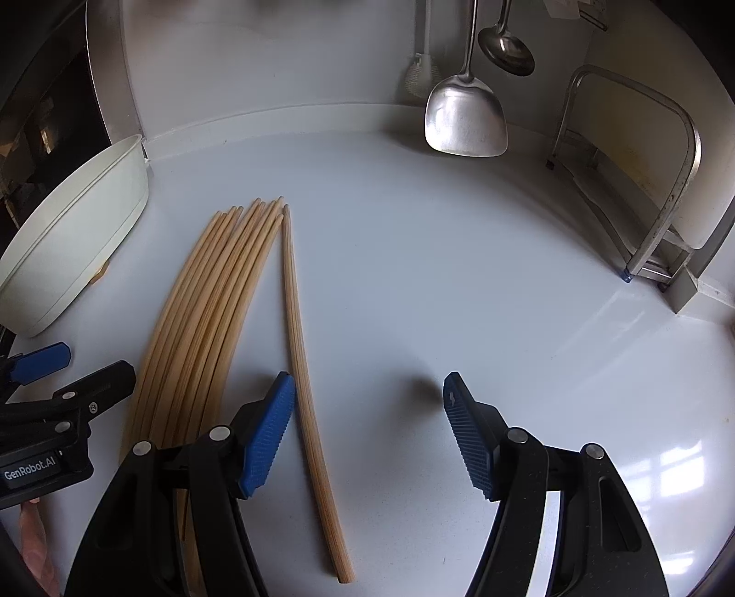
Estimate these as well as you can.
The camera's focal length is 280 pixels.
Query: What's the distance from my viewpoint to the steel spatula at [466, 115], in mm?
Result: 225 millimeters
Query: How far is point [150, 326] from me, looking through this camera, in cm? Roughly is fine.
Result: 14 centimeters
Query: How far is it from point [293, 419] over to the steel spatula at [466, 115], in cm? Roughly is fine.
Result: 30 centimeters
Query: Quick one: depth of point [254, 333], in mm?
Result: 141 millimeters
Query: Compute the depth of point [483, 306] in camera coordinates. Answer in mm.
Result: 153 millimeters
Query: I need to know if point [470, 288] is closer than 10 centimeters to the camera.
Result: nope
